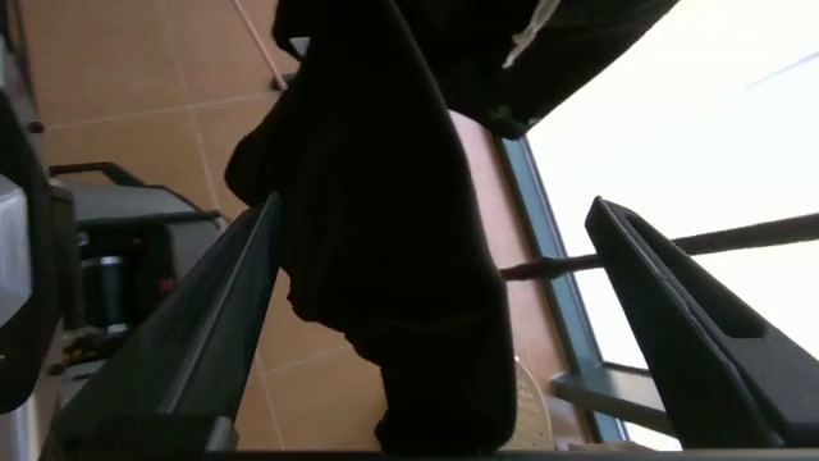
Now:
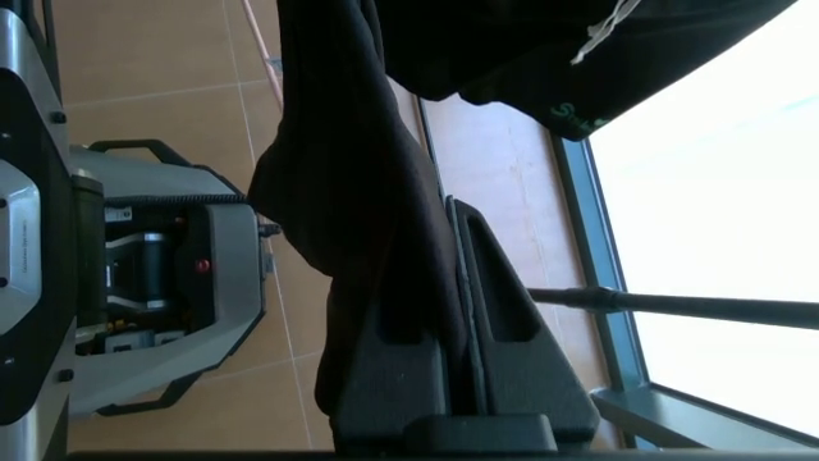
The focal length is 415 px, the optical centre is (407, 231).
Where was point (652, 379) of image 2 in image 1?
[604, 359]
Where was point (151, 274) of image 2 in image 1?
[110, 298]
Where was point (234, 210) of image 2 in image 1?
[195, 226]
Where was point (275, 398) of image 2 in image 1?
[247, 416]
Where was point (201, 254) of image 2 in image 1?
[163, 273]
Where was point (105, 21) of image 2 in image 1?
[44, 47]
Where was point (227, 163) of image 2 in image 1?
[183, 183]
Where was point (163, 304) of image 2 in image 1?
[124, 327]
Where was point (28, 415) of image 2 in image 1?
[27, 404]
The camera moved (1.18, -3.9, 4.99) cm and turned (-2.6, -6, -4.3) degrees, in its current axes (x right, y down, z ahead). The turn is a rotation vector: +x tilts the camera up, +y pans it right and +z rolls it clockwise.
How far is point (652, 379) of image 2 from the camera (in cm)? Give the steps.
Same point in image 1: (604, 359)
Lens distortion: small
Without the rotation = (604, 359) rotated by (2.6, 6, 4.3) degrees = (647, 362)
Disparity in y = 362 − 379 = -17 px
Pixels from centre = 362 − 231 = 131 px
Depth = (focal length × move down − pixels from centre × move ahead) ÷ disparity = (415 × (-3.9) − 131 × 4.99) ÷ (-17) = (-1618.5 − 653.69) ÷ (-17) = -2272.19 ÷ (-17) = 133.7 cm
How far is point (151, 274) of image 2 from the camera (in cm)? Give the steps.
Same point in image 1: (110, 298)
Lens distortion: small
Without the rotation = (110, 298) rotated by (2.6, 6, 4.3) degrees = (169, 256)
Disparity in x = 169 − 151 = 18 px
Pixels from centre = 169 − 407 = -238 px
Depth = (focal length × move right − pixels from centre × move ahead) ÷ disparity = (415 × 1.18 − (-238) × 4.99) ÷ 18 = (489.7 − (-1187.62)) ÷ 18 = 1677.32 ÷ 18 = 93.2 cm
